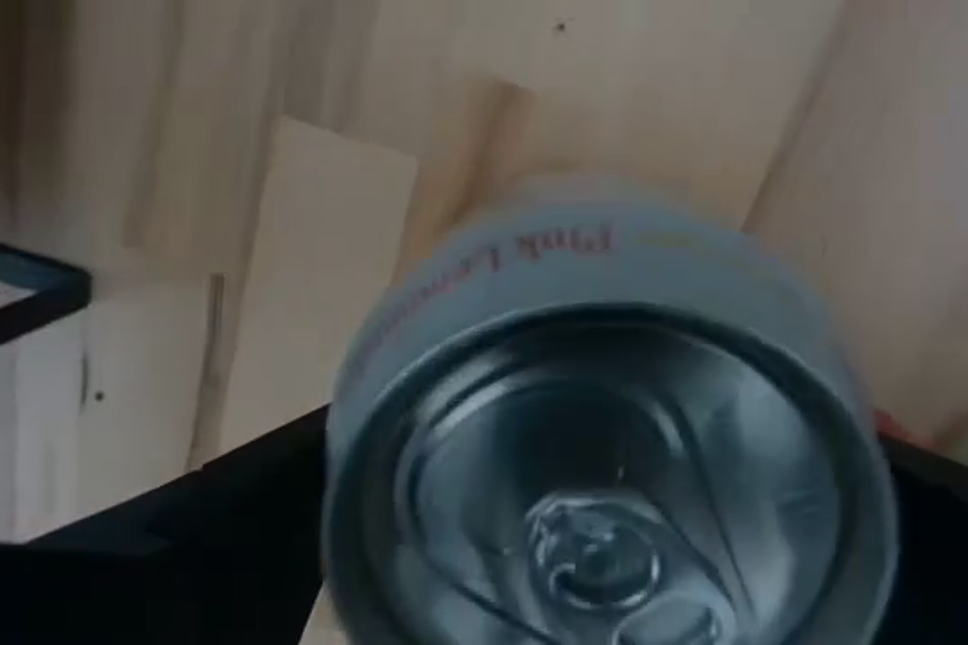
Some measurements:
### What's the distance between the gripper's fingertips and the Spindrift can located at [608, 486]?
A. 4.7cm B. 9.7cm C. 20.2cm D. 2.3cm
A. 4.7cm

